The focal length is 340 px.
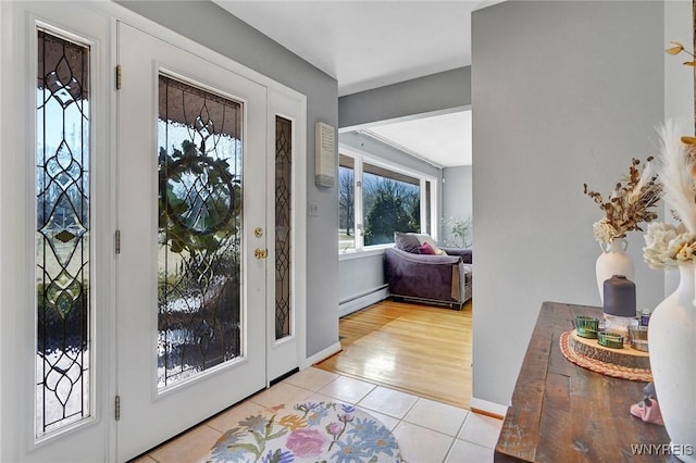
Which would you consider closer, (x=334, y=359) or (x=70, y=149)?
(x=70, y=149)

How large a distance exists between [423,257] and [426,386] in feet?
8.43

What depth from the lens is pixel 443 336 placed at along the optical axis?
3453 millimetres

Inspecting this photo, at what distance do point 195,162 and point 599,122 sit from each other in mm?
2166

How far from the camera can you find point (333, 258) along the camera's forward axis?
3031 mm

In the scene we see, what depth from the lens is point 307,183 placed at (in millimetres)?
2703

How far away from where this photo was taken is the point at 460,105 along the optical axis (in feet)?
9.44

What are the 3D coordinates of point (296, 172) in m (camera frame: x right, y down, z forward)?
(-0.39, -0.45, 2.60)

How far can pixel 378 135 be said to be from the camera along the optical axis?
4859 mm

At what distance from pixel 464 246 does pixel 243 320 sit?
6252 millimetres

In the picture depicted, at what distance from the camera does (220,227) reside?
2.04 metres

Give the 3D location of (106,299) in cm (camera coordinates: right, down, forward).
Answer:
(-108, 30, 152)

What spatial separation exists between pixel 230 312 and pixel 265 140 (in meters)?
1.15

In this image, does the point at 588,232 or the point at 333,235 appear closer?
the point at 588,232

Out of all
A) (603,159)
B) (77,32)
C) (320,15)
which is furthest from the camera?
(320,15)

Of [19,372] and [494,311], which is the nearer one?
[19,372]

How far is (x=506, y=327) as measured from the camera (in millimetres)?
2002

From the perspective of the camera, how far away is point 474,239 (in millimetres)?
2117

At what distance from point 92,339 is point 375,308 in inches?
139

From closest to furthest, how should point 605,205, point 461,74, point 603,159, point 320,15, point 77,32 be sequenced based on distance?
point 605,205 → point 77,32 → point 603,159 → point 320,15 → point 461,74

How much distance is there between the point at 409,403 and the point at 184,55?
95.3 inches

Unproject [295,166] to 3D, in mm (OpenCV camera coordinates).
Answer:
(-403, -494, 2600)

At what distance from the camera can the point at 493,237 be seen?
2.03 meters
